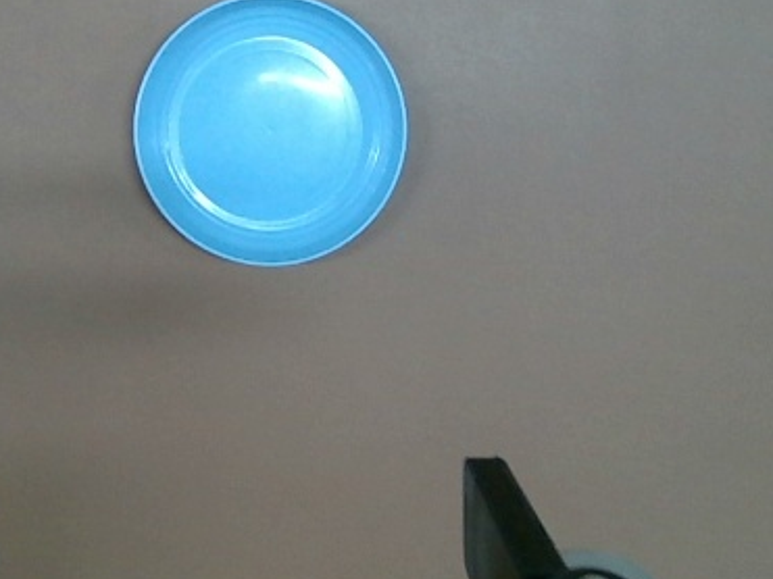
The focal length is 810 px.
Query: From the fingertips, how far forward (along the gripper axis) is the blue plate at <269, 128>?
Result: I'd say 445 millimeters.
